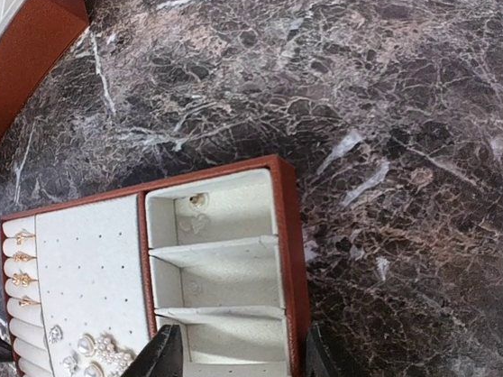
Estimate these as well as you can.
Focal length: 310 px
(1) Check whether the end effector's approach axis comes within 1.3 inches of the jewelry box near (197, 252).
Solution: yes
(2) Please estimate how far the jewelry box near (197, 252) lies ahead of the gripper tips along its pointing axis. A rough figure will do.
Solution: approx. 3 centimetres
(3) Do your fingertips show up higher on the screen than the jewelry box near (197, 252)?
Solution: no
